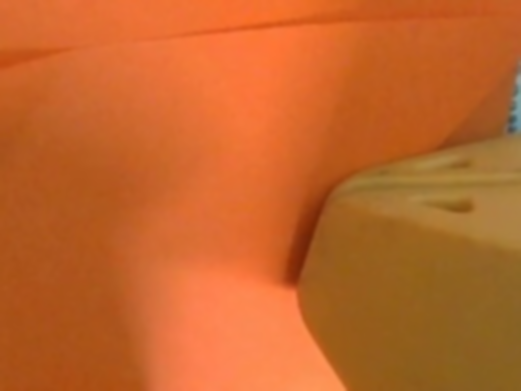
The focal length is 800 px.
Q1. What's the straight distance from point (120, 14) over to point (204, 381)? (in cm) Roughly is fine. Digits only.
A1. 4

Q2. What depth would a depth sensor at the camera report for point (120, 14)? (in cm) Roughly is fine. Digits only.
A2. 7

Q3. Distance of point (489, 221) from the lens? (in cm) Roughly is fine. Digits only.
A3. 8

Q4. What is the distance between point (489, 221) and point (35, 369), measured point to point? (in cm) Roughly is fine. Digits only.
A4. 4

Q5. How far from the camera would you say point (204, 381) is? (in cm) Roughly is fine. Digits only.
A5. 9

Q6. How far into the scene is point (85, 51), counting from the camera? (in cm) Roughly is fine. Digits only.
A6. 7

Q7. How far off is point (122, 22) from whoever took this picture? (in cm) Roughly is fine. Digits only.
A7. 7

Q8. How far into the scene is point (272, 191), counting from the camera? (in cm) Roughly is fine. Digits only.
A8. 9

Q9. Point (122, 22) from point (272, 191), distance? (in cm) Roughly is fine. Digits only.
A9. 3

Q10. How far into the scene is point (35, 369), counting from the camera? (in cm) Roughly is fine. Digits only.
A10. 7

